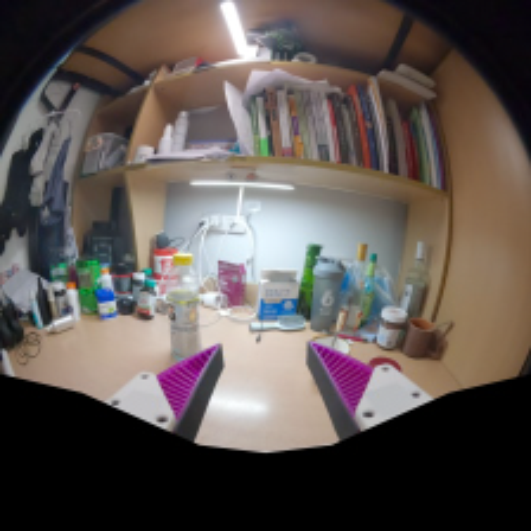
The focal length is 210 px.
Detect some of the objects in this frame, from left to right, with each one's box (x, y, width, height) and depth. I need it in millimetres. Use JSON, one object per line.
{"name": "white bottle", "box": [156, 123, 17, 31], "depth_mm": 507}
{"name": "clear plastic bottle", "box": [166, 254, 35, 106], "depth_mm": 366}
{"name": "white bottle", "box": [171, 111, 19, 41], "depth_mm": 573}
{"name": "blue and white box", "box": [256, 270, 43, 50], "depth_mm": 651}
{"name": "book", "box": [266, 88, 16, 68], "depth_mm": 464}
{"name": "book", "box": [277, 88, 17, 68], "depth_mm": 477}
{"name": "green glass bottle", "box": [299, 244, 23, 76], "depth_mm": 668}
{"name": "gray shaker bottle", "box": [311, 256, 35, 76], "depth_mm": 568}
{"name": "book", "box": [344, 95, 21, 71], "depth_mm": 433}
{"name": "book", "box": [386, 100, 22, 78], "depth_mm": 391}
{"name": "clear glass bottle", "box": [401, 242, 28, 76], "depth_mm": 529}
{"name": "brown mug", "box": [403, 318, 50, 42], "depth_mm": 409}

